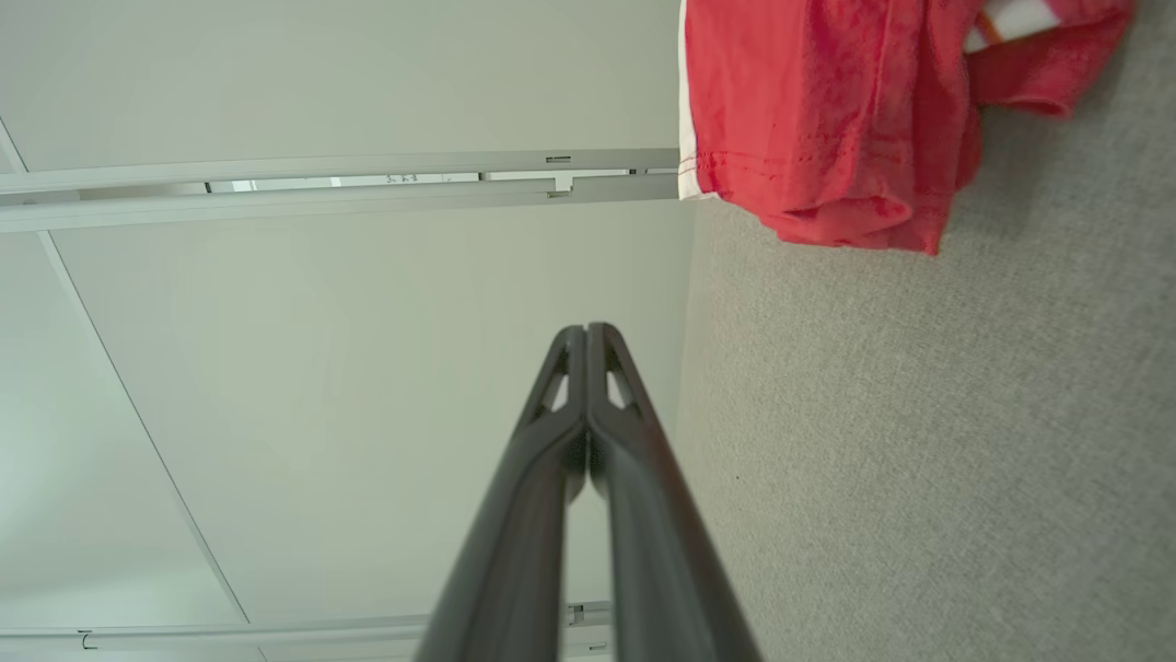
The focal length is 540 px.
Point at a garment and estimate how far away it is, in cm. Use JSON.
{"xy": [833, 68], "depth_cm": 13.9}
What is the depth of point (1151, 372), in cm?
12.5
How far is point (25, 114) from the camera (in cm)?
69.3
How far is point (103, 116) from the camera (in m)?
0.70
